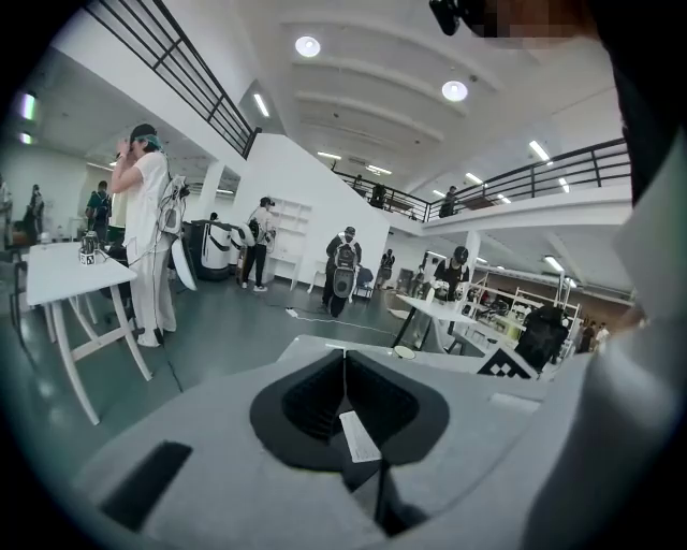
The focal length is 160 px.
Prompt: How far away from the viewer does pixel [257, 285] sit?
A. 2.93 m
B. 5.75 m
C. 1.49 m
Response: A

Prompt: Depth of pixel [338, 215] from the viewer?
A. 2.52 m
B. 3.77 m
Response: B

Prompt: Which one's further back, pixel [342, 153] or pixel [369, 275]?
A. pixel [369, 275]
B. pixel [342, 153]
Response: B

